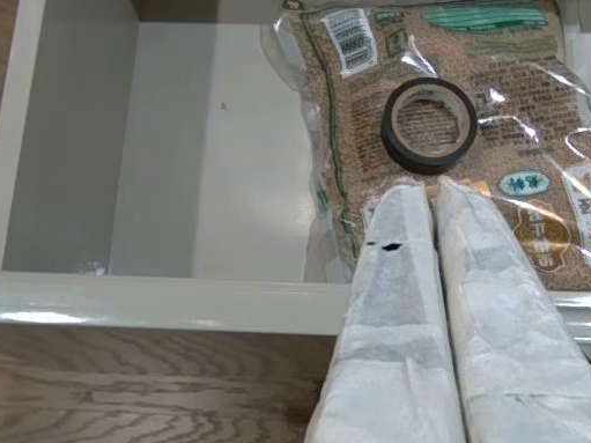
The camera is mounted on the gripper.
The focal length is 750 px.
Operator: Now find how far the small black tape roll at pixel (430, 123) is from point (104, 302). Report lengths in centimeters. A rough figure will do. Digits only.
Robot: 28
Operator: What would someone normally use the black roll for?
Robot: Sticking or wrapping things
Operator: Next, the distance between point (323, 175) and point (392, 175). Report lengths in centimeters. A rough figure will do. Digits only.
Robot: 6
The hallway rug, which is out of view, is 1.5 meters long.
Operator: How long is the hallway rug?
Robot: 1.5 meters
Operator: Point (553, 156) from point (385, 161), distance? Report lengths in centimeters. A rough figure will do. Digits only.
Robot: 12
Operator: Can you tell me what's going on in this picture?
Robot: Two white-wrapped gripper fingers reach over an open, light-colored drawer holding a clear plastic bag of brown grains with a roll of black tape on top.
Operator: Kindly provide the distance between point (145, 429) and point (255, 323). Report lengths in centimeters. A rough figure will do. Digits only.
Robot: 64
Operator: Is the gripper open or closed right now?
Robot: The gripper looks closed, with its two fingers side by side.
